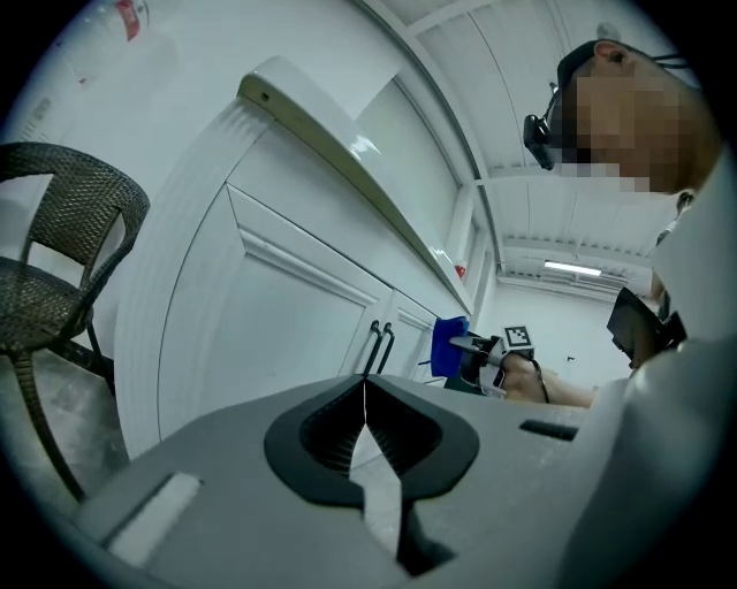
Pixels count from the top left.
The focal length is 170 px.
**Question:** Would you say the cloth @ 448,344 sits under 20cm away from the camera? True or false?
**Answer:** false

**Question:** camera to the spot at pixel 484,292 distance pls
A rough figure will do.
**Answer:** The range from the camera to the spot at pixel 484,292 is 304cm.

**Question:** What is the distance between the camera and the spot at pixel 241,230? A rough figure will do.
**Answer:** The spot at pixel 241,230 has a depth from the camera of 14cm.

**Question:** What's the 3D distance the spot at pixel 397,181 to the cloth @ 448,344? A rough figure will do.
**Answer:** Measured in 3D, the distance from the spot at pixel 397,181 to the cloth @ 448,344 is 38cm.

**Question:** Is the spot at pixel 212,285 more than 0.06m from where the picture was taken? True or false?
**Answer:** true

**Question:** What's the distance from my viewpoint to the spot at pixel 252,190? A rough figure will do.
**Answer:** The spot at pixel 252,190 has a depth from the camera of 14cm.

